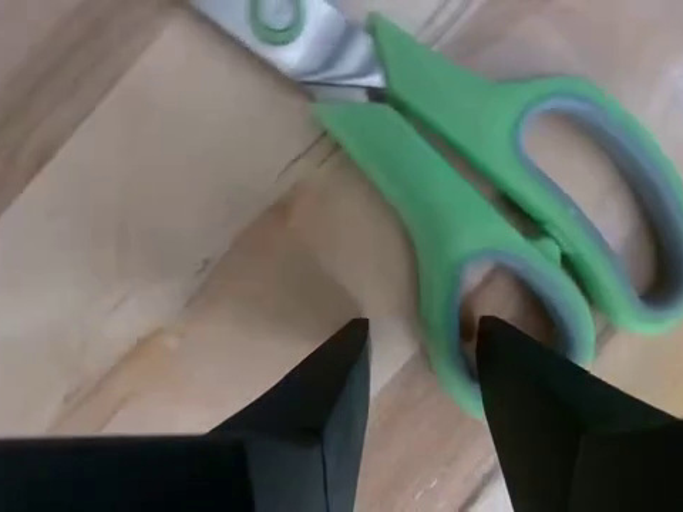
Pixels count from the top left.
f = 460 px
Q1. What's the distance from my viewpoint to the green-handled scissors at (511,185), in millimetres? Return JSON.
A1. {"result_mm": 99}

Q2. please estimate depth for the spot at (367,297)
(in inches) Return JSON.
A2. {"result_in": 4.2}

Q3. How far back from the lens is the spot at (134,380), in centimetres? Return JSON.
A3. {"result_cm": 10.5}

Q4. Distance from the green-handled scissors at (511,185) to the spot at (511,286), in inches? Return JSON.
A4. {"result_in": 1.0}

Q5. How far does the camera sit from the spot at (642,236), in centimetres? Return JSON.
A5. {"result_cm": 11.3}

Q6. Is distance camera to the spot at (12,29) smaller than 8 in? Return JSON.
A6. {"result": true}

